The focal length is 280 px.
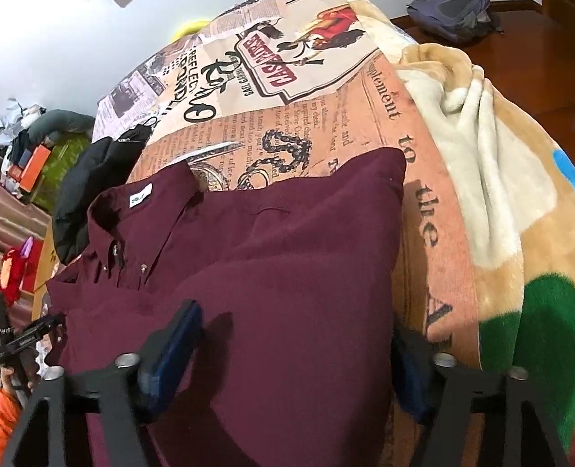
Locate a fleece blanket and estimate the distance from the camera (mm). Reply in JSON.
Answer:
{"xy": [516, 207], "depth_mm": 125}

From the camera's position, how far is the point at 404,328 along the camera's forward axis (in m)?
0.09

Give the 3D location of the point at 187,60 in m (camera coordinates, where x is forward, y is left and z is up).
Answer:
(0.513, 0.226, 0.394)

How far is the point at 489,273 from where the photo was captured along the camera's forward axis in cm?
10.7

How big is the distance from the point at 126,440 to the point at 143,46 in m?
1.64

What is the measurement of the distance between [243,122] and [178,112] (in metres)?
0.14

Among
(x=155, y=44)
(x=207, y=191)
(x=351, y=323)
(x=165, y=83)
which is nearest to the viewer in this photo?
(x=351, y=323)

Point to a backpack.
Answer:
(453, 10)

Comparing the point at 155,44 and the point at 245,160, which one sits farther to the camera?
the point at 155,44

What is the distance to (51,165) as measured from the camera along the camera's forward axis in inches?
45.48

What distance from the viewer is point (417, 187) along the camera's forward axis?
13.7 centimetres

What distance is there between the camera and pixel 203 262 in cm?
22.9

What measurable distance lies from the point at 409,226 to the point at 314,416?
0.315ft

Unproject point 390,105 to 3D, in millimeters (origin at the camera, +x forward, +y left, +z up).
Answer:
(183, -78, 96)

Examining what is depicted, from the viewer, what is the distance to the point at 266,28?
1.491 ft

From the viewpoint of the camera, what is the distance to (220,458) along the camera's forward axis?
7.2cm

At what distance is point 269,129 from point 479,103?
0.735ft

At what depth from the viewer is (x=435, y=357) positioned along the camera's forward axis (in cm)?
7.4

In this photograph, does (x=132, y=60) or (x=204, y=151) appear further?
(x=132, y=60)
